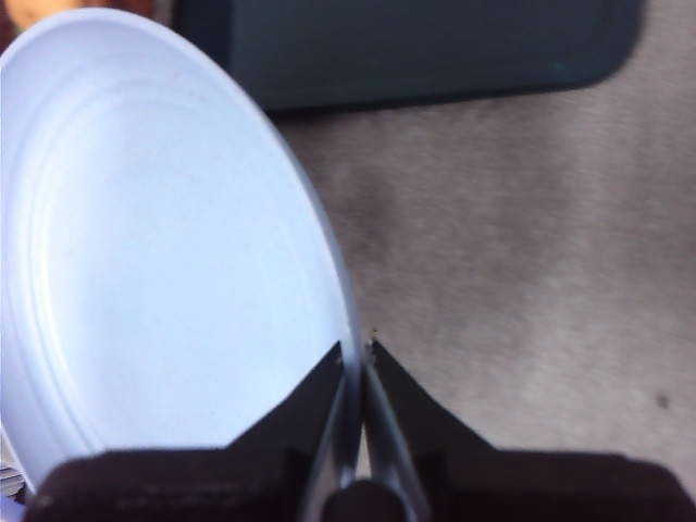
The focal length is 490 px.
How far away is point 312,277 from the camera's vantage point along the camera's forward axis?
144 millimetres

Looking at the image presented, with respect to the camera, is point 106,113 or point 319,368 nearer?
point 319,368

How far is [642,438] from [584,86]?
14.8 cm

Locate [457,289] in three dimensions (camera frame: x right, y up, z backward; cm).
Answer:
(4.8, -1.4, -23.2)

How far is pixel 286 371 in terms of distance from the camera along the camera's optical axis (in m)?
0.16

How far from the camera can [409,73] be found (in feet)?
0.81

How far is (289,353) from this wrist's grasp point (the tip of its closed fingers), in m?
0.04

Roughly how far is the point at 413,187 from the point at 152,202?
12.5 cm

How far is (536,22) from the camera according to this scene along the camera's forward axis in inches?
8.72

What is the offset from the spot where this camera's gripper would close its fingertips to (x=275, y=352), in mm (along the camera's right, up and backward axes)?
(-27, 0, -34)

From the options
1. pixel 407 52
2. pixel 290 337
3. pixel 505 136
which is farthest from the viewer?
pixel 407 52

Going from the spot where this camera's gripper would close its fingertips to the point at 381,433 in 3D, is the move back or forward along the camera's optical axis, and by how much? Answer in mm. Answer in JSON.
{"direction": "back", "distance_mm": 23}

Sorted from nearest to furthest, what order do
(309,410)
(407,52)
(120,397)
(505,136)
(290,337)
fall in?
(309,410) → (290,337) → (120,397) → (505,136) → (407,52)

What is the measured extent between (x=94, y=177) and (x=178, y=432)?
102 mm

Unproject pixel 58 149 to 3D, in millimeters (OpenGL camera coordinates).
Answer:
(-114, 42, -188)

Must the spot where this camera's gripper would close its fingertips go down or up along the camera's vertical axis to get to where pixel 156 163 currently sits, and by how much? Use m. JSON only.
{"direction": "up", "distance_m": 0.063}

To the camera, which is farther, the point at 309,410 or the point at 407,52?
the point at 407,52

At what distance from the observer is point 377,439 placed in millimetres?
106

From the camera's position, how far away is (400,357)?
24.2cm

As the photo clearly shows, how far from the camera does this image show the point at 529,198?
0.725ft

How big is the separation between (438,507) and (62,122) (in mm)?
186

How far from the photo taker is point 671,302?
0.19 m

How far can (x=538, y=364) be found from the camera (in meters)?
0.21

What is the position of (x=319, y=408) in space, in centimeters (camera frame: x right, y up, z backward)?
(-0.7, -2.8, -9.2)

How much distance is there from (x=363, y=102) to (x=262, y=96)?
0.07 metres

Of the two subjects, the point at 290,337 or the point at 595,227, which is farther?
the point at 595,227

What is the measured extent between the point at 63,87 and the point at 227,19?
0.17m
